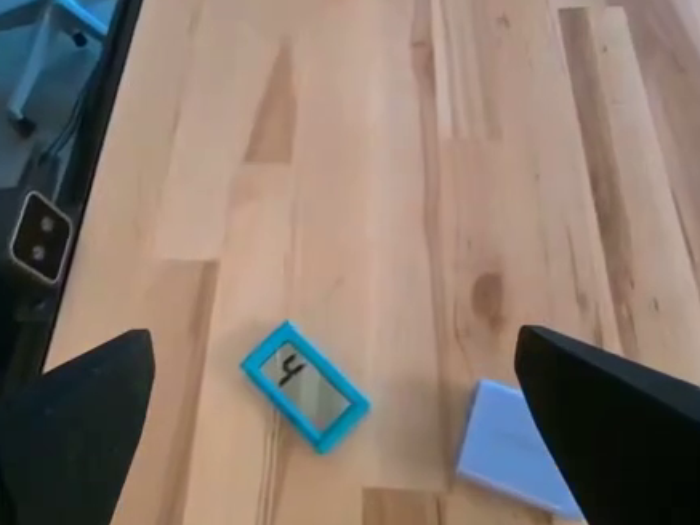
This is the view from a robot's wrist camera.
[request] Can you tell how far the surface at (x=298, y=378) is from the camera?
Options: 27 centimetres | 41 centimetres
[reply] 27 centimetres
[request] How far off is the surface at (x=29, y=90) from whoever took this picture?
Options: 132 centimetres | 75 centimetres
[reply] 132 centimetres
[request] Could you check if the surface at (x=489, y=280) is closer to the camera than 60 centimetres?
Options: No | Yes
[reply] Yes
